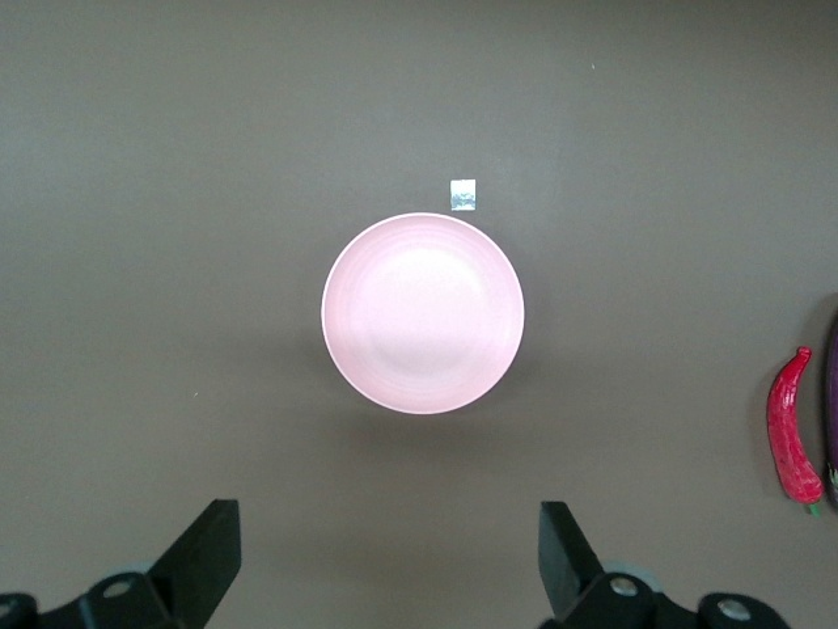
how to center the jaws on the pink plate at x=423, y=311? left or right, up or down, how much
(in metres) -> Right by 0.010 meters; up by 0.040 meters
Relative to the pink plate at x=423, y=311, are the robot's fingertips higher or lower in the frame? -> Lower
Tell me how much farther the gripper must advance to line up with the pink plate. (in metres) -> 0.352 meters
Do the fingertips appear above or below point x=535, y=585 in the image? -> Above
